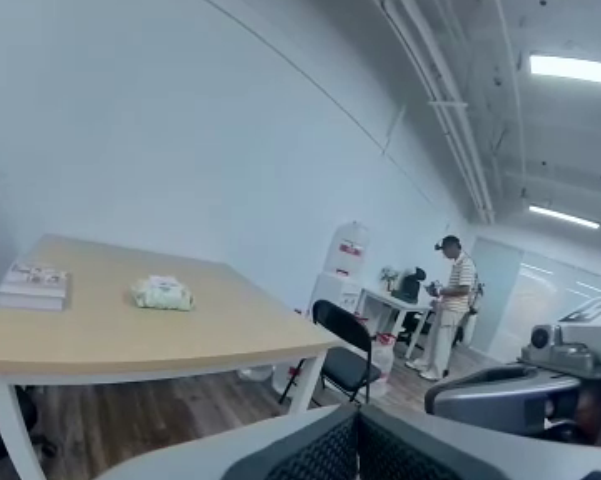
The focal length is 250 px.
For the point at x=147, y=445 and the point at x=578, y=232, whose distance to the camera is larger?
Answer:
The point at x=578, y=232
For the point at x=227, y=175 and the point at x=380, y=242, whose distance to the camera is larger?
Answer:
The point at x=380, y=242
For the point at x=420, y=210 and the point at x=417, y=399, whose distance to the camera is larger?
Answer:
The point at x=420, y=210
How far do you reckon the point at x=227, y=175 is from the point at x=147, y=445 in feet? Round it. Spell it out.
Answer:
Five feet
Find the depth of the point at x=237, y=314. Report lengths in feet. Round it. Spell it out.
Answer:
Three feet
Estimate how far the point at x=380, y=242 lies from the point at x=237, y=314 in the physical scene. Report lengths in feet. Round it. Spell it out.
Answer:
Seven feet
Straight-line distance, the point at x=417, y=399 to the point at x=420, y=210 in feet? Round it. Spell it out.
Answer:
Eight feet
